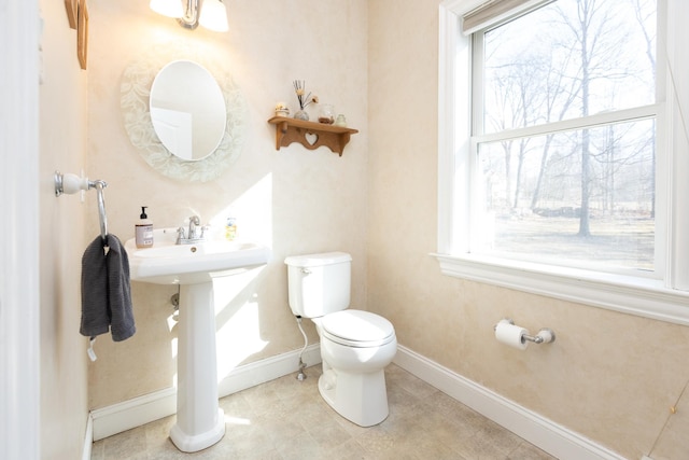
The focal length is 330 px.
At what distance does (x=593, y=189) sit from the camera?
143 cm

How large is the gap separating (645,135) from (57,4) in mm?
1952

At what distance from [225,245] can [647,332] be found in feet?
5.95

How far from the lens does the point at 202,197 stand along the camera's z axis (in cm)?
177

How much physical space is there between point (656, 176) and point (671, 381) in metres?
0.74

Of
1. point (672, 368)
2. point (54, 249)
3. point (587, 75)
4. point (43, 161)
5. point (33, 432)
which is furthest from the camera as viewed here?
point (587, 75)

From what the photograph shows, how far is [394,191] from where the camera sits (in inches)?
88.6

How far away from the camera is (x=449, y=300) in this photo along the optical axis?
1.90 metres

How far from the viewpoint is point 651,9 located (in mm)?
1261

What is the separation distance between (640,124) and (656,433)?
1159 millimetres

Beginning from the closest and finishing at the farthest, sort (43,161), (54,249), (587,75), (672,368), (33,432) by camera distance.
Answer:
(33,432) < (43,161) < (54,249) < (672,368) < (587,75)

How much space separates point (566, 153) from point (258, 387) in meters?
2.06

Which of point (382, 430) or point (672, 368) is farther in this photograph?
point (382, 430)

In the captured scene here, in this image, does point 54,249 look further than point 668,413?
No

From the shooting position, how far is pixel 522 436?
5.08 ft

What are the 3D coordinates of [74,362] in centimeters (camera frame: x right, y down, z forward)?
(-88, 43, 107)

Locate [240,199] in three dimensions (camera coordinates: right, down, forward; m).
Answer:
(-0.60, -0.17, 1.89)

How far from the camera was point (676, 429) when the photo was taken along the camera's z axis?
3.76 feet

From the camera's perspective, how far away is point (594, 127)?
141cm

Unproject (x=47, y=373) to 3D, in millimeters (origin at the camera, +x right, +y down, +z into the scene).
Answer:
(-607, 293, 671)

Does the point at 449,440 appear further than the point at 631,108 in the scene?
Yes

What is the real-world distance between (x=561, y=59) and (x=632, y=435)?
1.60 metres

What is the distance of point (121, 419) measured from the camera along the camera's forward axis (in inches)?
62.2
